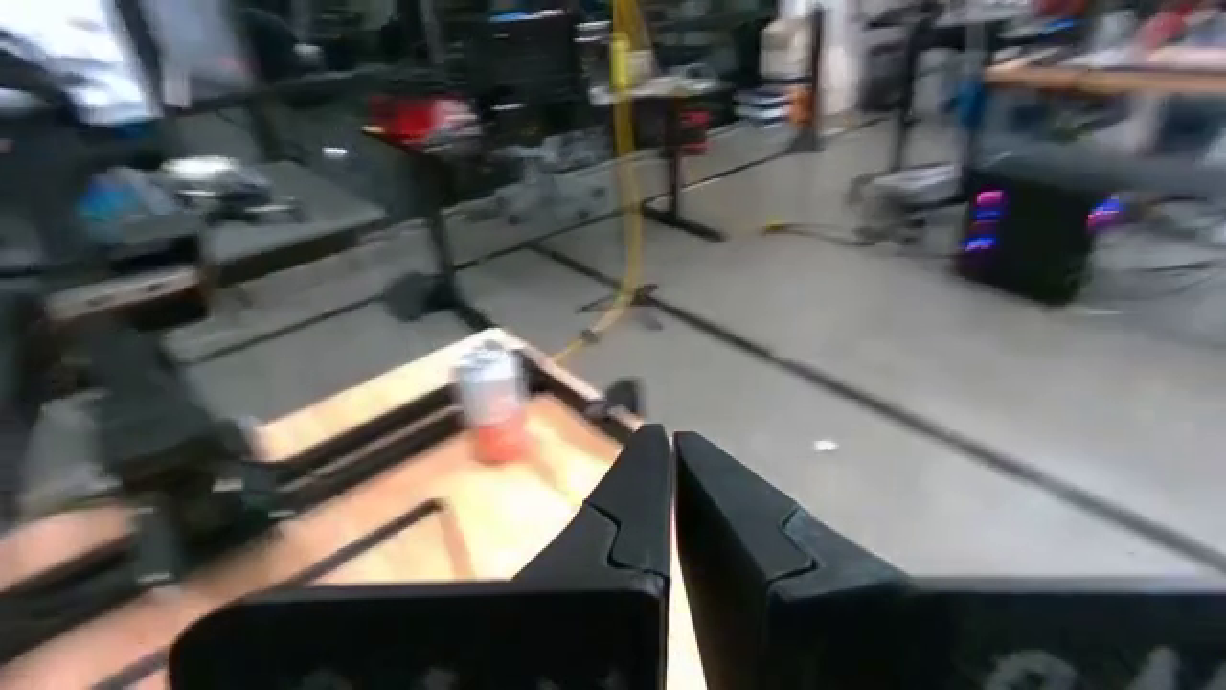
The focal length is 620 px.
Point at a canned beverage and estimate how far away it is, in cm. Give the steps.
Position in the image: (491, 386)
Endpoints: (480, 345), (509, 461)
Apparent span = √((509 − 480)² + (461 − 345)²) = 120 px
Real span ≈ 12.9 cm
Depth = focal length × real span ÷ apparent span = 620 × 12.9 ÷ 120 = 66.7 cm
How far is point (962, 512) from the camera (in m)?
1.663
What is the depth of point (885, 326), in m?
2.502
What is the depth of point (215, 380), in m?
2.432
